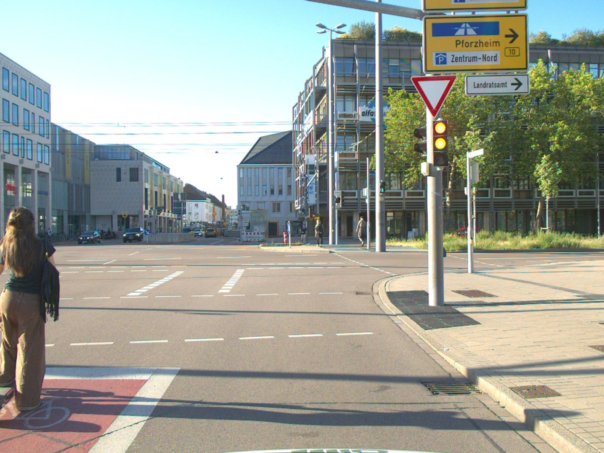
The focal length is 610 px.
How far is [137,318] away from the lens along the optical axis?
31.7 feet

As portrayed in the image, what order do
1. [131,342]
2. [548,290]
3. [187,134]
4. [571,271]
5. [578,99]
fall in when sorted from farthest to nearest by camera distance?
[578,99], [187,134], [571,271], [548,290], [131,342]

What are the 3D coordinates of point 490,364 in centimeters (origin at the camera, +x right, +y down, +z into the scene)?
(202, 141, 652)

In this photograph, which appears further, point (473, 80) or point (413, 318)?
point (473, 80)

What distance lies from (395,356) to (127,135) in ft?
105

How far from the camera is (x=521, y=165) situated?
5866cm

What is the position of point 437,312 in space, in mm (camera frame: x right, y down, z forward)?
(2327, 1396, 10425)

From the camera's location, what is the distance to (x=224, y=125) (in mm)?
34048

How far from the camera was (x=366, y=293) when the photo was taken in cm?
1345

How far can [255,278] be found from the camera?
1704 cm

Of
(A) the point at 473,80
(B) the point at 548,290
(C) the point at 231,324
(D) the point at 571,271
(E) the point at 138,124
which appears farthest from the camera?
(E) the point at 138,124

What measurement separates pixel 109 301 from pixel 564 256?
2083cm

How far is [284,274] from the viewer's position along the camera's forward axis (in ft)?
59.9

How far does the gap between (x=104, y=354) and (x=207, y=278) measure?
389 inches

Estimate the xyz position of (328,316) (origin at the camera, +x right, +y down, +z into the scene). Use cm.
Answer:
(44, 141, 1001)

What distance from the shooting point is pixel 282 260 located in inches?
947

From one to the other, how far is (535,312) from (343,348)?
4007mm

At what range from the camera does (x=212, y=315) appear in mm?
10090

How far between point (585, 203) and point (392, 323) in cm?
6722

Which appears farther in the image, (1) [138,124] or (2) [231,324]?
(1) [138,124]

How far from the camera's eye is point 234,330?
8693 mm

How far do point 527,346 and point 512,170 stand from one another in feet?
211

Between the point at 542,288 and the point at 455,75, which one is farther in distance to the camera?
the point at 542,288
